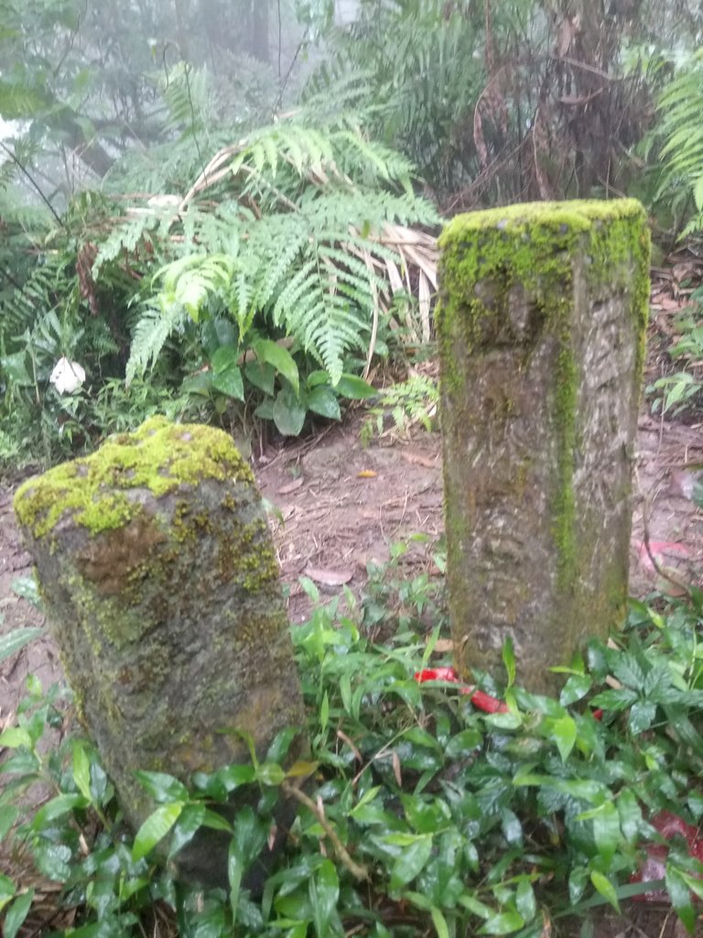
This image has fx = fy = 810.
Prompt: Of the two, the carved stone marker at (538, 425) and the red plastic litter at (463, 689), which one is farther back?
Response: The red plastic litter.

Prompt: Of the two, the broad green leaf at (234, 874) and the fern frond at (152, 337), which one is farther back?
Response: The fern frond.

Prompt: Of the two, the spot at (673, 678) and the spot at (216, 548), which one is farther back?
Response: The spot at (673, 678).

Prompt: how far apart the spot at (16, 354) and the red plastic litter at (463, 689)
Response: 122.1 cm.

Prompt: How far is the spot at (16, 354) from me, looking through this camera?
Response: 164.7 cm.

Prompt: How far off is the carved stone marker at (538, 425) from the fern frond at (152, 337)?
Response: 87.9 cm.

